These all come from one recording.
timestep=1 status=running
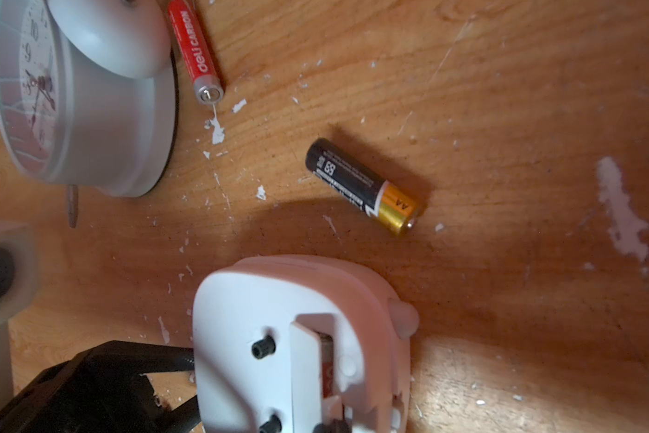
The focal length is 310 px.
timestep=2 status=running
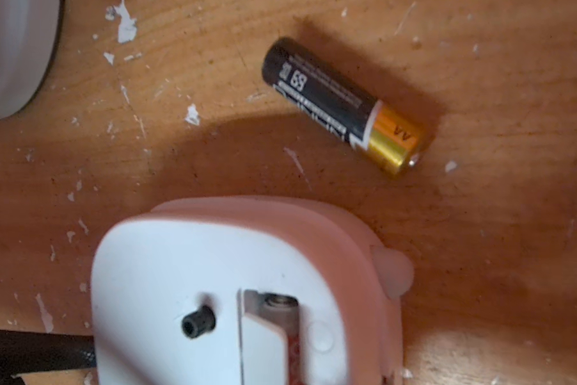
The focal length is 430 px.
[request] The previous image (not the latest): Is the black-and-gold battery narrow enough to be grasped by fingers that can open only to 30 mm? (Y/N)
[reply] Y
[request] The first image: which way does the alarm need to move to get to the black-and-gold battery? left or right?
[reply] Right
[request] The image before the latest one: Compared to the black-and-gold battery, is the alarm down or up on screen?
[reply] Down
